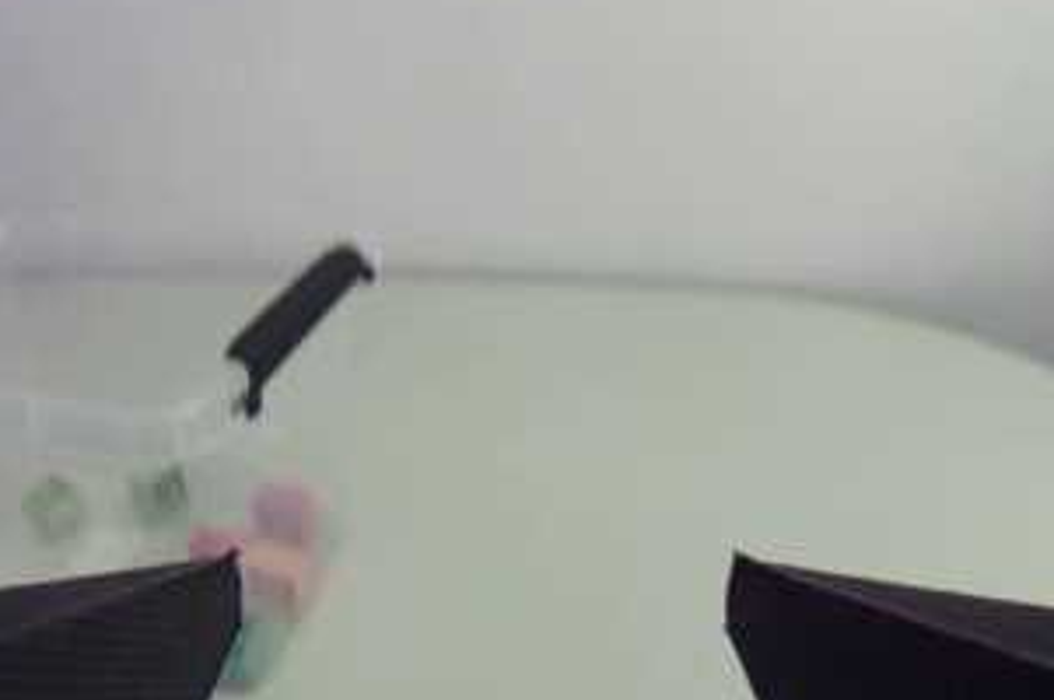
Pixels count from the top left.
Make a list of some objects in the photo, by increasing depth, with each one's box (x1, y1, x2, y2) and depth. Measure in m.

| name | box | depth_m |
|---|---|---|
| green block | [130, 462, 189, 528] | 0.278 |
| green block | [21, 476, 88, 542] | 0.306 |
| green block | [221, 612, 284, 693] | 0.352 |
| pink block | [238, 539, 315, 620] | 0.359 |
| pink block | [252, 483, 319, 550] | 0.362 |

